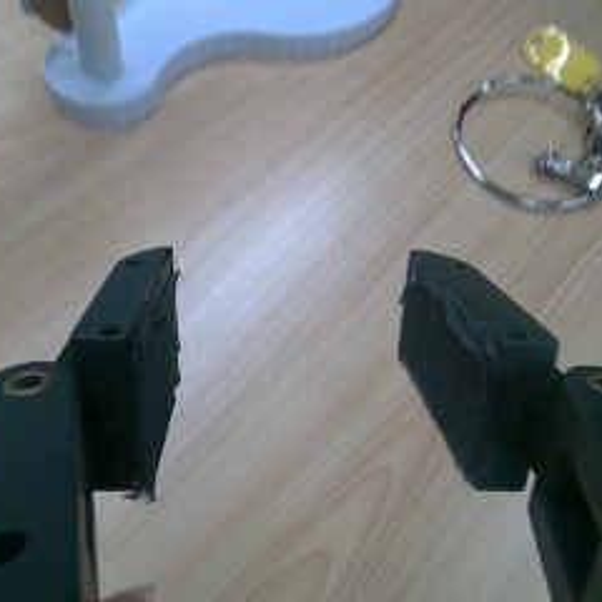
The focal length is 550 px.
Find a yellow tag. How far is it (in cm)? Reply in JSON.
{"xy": [555, 56], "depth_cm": 31.8}
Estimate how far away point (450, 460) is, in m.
0.215
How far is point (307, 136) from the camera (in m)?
0.281
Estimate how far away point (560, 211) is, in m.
0.277
